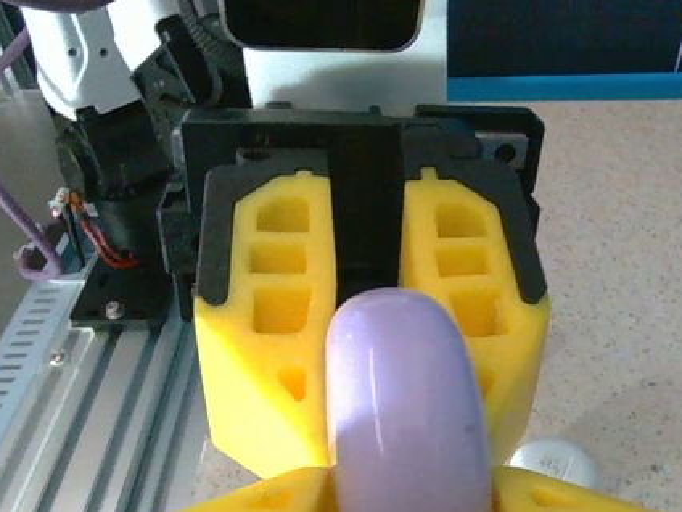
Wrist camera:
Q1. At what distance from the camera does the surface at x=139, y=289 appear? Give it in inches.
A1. In camera coordinates, the surface at x=139, y=289 has a depth of 19.8 in.

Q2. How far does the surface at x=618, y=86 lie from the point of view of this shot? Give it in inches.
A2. From the viewpoint of this photo, the surface at x=618, y=86 is 29.7 in away.

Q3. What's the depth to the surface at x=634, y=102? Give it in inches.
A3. The depth of the surface at x=634, y=102 is 27.2 in.

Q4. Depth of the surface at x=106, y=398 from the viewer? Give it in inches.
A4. From where the picture was taken, the surface at x=106, y=398 is about 17.3 in away.

